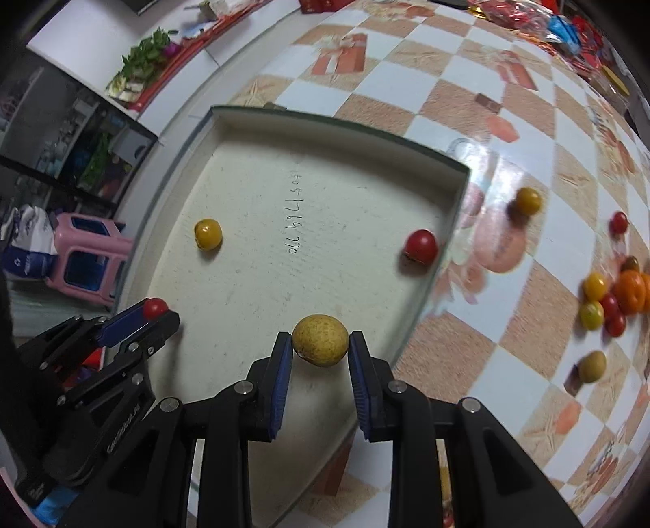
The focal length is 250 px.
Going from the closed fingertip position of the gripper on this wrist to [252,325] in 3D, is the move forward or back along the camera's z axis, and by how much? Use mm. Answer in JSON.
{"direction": "forward", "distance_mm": 34}

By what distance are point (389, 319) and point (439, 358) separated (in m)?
0.042

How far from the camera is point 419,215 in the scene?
0.484 feet

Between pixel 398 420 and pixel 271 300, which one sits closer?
pixel 398 420

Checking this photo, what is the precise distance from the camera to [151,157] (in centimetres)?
105.6

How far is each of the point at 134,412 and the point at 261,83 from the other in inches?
11.61

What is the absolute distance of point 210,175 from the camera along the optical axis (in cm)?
19.3

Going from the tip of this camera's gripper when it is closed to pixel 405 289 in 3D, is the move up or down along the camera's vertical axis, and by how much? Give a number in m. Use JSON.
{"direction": "up", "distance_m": 0.029}

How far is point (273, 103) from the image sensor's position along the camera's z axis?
193mm

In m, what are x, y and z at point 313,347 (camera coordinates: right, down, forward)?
(-0.002, 0.031, 0.107)

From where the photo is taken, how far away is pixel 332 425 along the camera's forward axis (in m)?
0.143

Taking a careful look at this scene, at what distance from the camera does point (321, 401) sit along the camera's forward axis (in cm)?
14.7

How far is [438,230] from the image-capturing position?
0.144 metres

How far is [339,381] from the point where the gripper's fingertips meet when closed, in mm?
35

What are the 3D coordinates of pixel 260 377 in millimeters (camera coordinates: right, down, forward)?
(-21, 36, 84)

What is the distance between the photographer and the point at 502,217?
13.5 centimetres

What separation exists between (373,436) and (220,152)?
23.3cm

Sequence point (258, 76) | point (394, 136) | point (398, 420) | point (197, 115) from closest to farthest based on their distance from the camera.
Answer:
point (398, 420)
point (394, 136)
point (258, 76)
point (197, 115)

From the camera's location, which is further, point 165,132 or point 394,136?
point 165,132

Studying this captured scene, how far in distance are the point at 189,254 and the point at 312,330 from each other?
13.5cm

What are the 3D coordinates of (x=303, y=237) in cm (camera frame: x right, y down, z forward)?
(-1.0, -2.6, 16.2)

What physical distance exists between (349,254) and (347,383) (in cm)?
8.1

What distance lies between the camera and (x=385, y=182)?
0.155 m

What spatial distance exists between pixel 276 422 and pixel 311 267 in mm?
105

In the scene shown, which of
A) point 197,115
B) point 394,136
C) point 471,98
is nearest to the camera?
point 394,136

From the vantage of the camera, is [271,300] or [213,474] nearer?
[213,474]

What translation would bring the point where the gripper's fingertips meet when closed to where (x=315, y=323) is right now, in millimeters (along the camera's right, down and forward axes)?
(-3, -16, -16)
